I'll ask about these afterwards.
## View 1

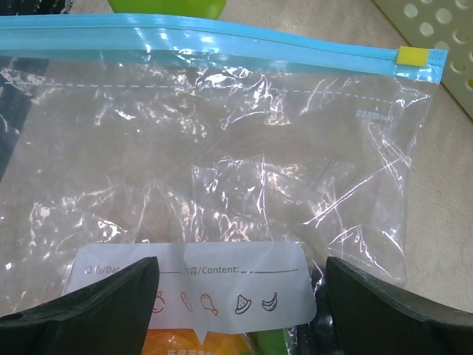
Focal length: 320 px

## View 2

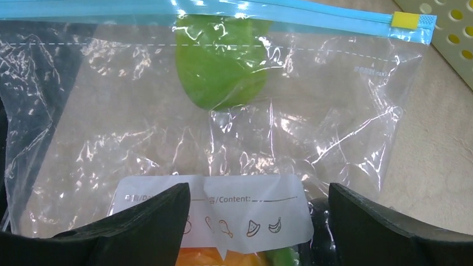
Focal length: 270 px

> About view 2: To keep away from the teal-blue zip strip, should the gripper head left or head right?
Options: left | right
right
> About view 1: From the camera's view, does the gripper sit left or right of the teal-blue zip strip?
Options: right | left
right
